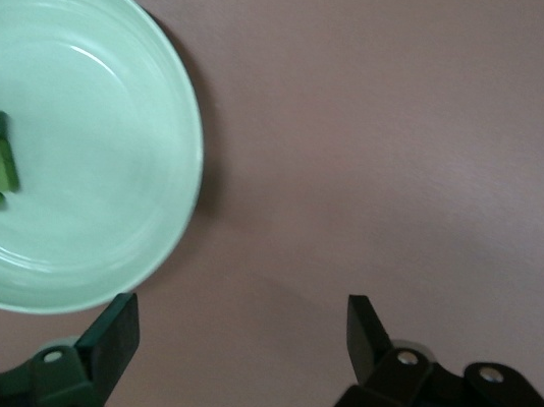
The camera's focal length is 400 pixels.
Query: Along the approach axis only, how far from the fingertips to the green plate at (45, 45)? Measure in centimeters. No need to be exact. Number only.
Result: 8
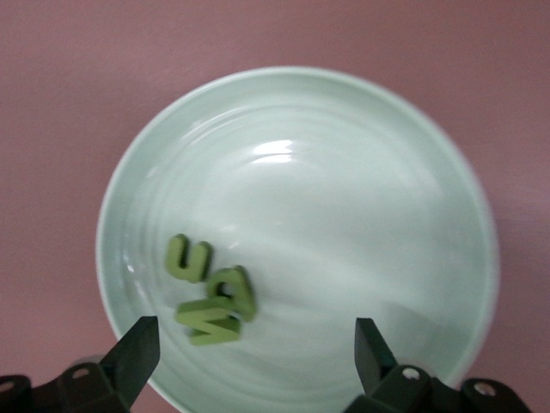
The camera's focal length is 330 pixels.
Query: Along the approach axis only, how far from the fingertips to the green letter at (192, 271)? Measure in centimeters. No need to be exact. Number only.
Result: 3
